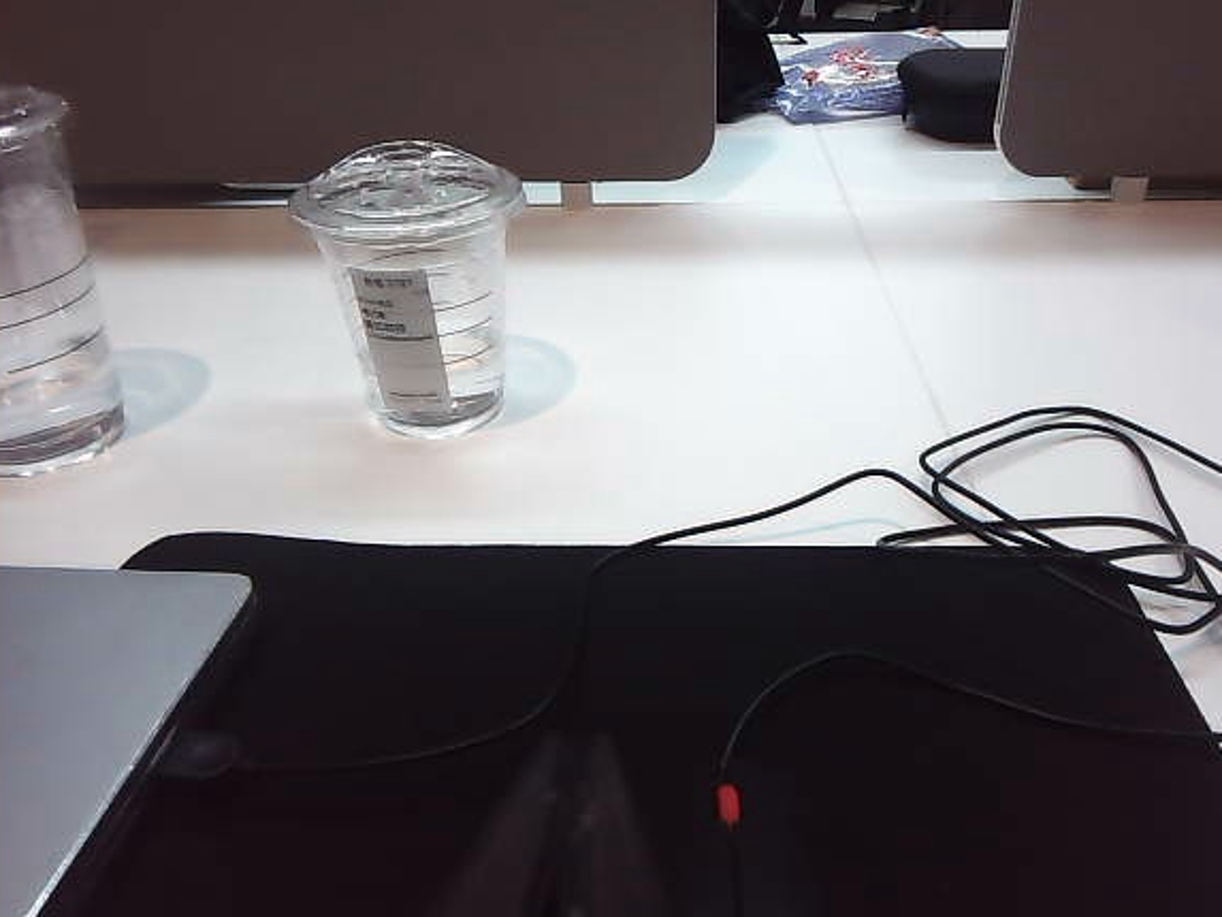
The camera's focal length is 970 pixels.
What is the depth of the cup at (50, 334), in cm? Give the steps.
Real size: about 15.5 cm
Edges: (50, 94), (50, 468)
Size in the image = 468 - 94 = 374 px
Distance = focal length * real size / size in the image = 970 * 15.5 / 374 = 40.2 cm
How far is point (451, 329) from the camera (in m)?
0.410
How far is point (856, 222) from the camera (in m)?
0.686
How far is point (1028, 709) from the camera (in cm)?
29.1
